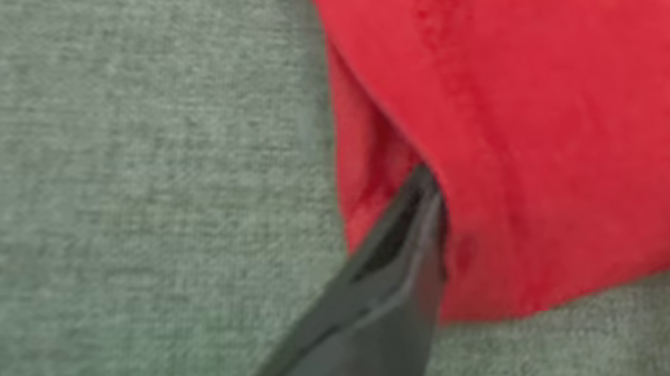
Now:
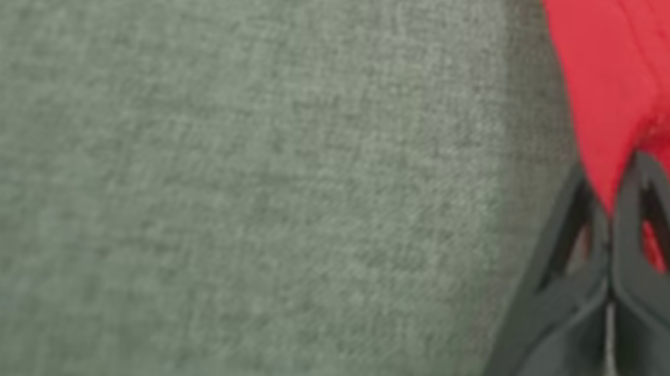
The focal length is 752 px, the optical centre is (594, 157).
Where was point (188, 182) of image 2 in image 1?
out of view
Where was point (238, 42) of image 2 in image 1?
out of view
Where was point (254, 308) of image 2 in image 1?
out of view
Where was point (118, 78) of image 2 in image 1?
out of view
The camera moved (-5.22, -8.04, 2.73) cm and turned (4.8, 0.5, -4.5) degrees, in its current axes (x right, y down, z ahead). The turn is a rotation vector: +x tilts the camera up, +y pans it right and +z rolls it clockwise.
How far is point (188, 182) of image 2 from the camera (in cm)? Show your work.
Match in image 1: out of view, so can't triangulate
Estimated depth: about 10.1 cm
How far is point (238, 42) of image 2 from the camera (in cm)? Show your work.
Match in image 1: out of view, so can't triangulate
Estimated depth: about 11.7 cm
